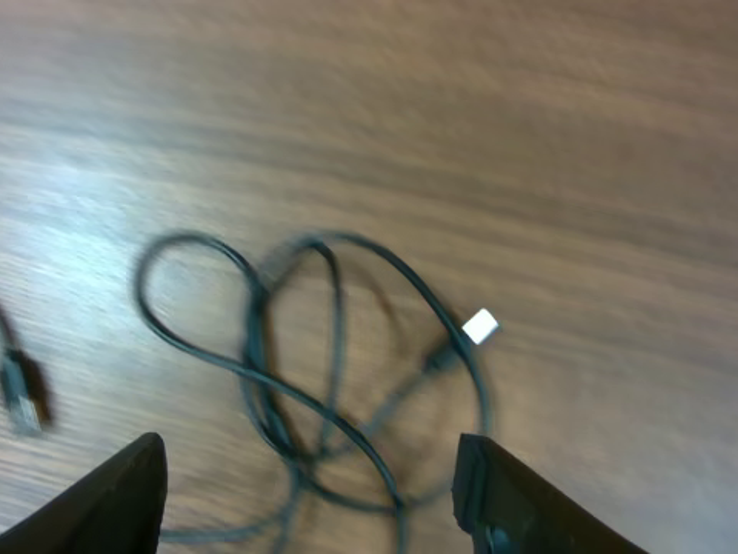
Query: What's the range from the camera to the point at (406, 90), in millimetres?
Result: 218 millimetres.
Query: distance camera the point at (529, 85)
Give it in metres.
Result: 0.222 metres, roughly.
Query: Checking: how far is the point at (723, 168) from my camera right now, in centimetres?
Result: Looks like 21.9 centimetres.
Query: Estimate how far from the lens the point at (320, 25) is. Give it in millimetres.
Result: Its depth is about 222 millimetres.
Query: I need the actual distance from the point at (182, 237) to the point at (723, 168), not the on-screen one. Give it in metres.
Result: Just about 0.226 metres.
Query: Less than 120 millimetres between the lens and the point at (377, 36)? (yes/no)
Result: no
